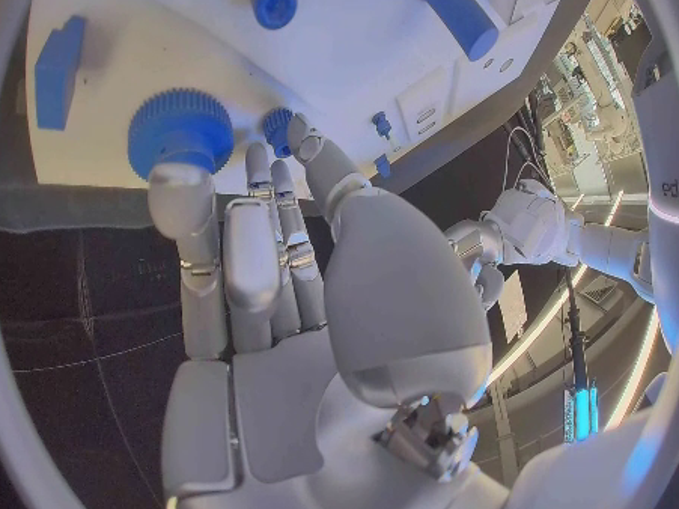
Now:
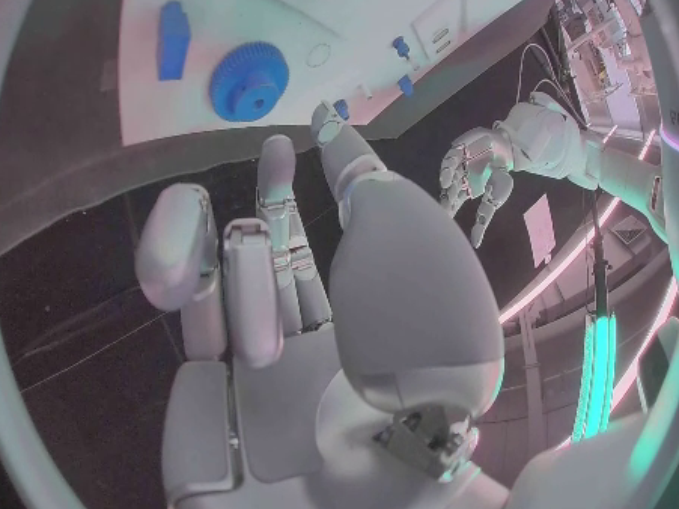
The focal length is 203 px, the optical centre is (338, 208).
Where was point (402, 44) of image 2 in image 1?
[383, 121]
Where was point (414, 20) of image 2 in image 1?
[399, 94]
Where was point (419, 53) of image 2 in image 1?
[400, 133]
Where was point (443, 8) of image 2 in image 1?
[432, 84]
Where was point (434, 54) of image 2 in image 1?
[416, 135]
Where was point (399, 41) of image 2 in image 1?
[380, 117]
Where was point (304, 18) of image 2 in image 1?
[254, 68]
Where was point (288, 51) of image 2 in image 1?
[232, 109]
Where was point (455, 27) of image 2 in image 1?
[442, 108]
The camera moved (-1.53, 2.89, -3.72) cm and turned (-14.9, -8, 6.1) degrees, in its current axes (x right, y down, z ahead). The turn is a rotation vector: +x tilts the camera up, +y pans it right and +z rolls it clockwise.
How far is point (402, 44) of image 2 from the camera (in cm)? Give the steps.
Match in image 1: (383, 121)
Lens distortion: too large to triangulate
Depth by eye ≈ 19.2 cm
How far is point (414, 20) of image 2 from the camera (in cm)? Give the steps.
Match in image 1: (399, 94)
Lens distortion: too large to triangulate
Depth by eye ≈ 17.1 cm
